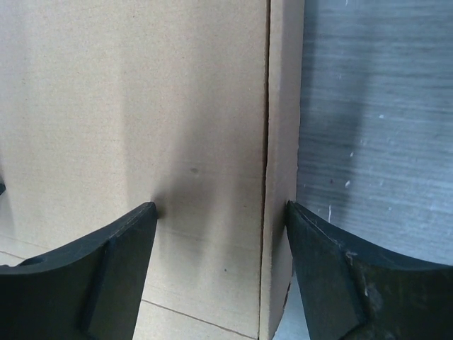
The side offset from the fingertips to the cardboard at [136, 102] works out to 0.042 m left.
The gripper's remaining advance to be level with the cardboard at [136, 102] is 0.037 m.
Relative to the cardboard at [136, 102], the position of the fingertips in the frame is lower.
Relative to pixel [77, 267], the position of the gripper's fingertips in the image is higher.
